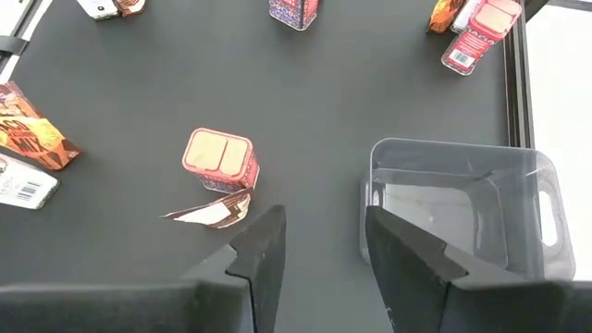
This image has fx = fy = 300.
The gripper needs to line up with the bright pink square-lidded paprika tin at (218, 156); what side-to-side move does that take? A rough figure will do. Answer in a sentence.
I'd say 4 inches to the left.
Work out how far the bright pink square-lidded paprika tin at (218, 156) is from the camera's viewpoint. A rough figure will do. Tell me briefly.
Around 12 inches.
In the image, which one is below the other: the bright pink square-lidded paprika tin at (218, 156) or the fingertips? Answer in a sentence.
The fingertips appear below the bright pink square-lidded paprika tin at (218, 156) in the image.
